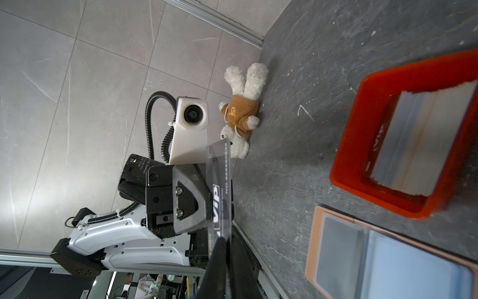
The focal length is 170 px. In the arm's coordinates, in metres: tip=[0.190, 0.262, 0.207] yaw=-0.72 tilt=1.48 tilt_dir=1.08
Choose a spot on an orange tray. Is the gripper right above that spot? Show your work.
Orange tray: at (376, 87)
Going straight down, the gripper lands at: (430, 280)
Offset right in the image ≈ 0.088 m (as if seen from straight overhead; perspective puts the point's pixel left of the landing spot)
Offset up in the image ≈ 0.157 m
Image right, in the arm's axes = (cos(yaw), sin(yaw)) = (cos(-0.72), sin(-0.72)) = (0.752, -0.659)
Image up, in the arm's axes = (-sin(yaw), cos(yaw)) = (0.659, 0.752)
Move = offset right × image right + offset up × image up = 0.088 × (0.752, -0.659) + 0.157 × (0.659, 0.752) = (0.170, 0.060) m
Target = tip + move = (0.190, 0.262) + (0.170, 0.060) = (0.360, 0.322) m
Distance to move = √(0.170² + 0.060²) = 0.180 m
Lined up (within 0.02 m)? 0.180 ≥ 0.02, so no
